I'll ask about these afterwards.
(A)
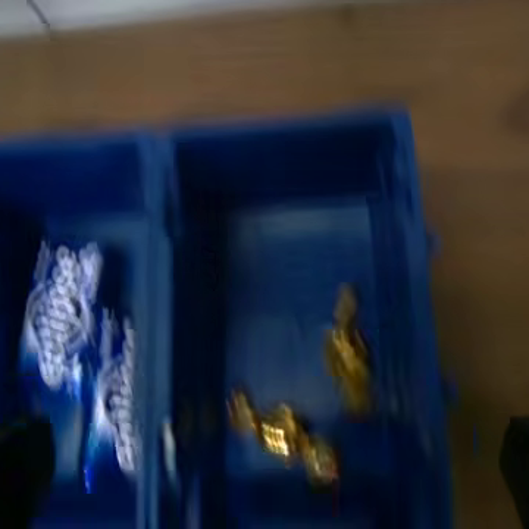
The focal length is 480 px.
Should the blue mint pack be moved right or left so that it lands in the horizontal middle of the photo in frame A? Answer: right
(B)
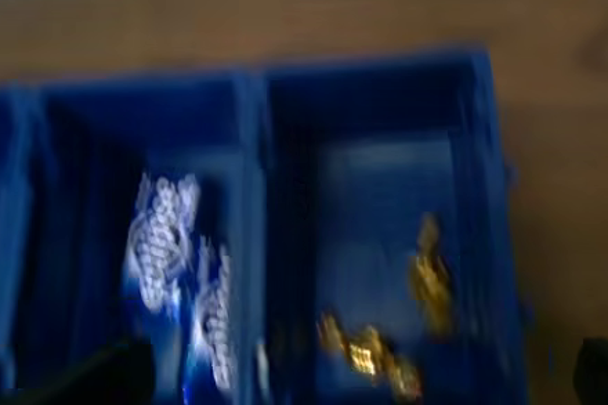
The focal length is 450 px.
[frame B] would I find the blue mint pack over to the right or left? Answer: left
